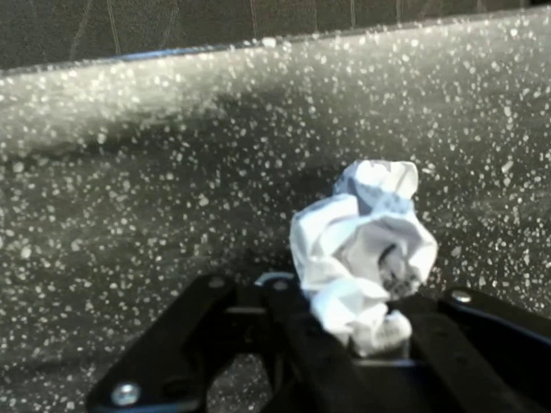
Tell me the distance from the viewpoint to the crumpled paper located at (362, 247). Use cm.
Around 11.7 centimeters.
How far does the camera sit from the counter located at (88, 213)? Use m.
Estimated at 0.154 meters.
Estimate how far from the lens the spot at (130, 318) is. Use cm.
Estimated at 16.7 centimeters.
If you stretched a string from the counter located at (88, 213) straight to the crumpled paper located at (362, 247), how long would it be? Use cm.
It's about 10.2 centimeters.
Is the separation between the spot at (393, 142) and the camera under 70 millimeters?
no
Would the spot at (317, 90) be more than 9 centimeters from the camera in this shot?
yes
